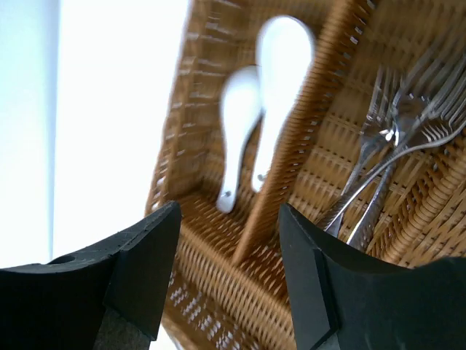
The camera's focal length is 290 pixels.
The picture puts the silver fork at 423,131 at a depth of 17.3 centimetres.
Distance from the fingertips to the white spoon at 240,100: 11.5 centimetres.
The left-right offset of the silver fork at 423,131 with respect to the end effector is 11.8 centimetres to the right.
